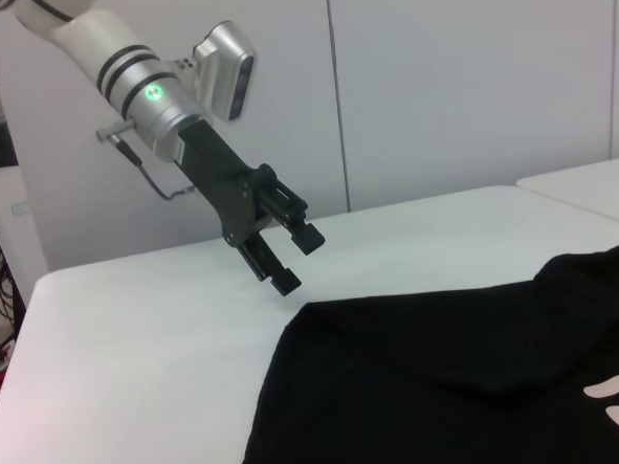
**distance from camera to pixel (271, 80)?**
31.5 in

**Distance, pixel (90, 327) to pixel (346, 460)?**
12.4 in

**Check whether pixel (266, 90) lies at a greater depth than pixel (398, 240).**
Yes

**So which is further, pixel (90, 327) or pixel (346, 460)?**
Pixel (90, 327)

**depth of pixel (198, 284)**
25.4 in

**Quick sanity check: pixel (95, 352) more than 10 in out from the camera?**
Yes

